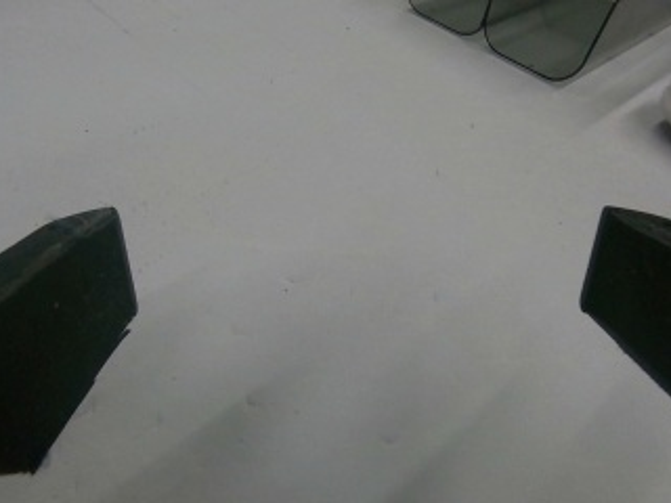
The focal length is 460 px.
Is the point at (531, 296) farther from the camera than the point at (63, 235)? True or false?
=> True.
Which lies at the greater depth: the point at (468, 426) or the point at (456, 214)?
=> point at (456, 214)
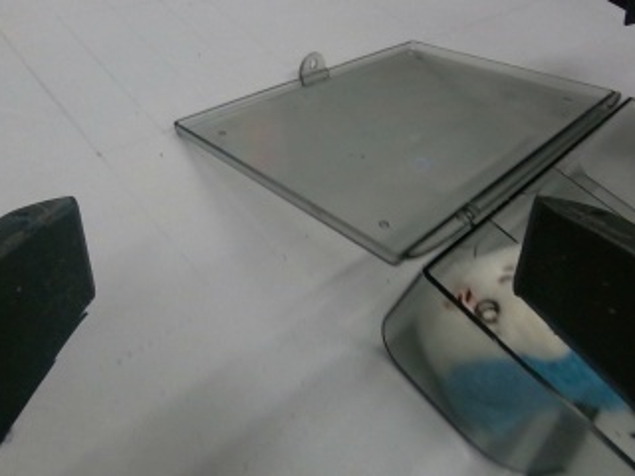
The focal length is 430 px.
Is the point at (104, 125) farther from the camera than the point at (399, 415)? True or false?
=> True.
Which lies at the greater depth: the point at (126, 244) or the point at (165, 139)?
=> point at (165, 139)
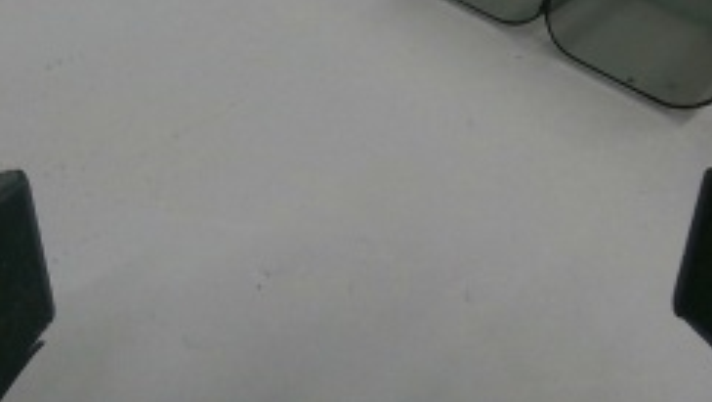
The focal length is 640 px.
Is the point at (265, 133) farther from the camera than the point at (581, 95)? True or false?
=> False.
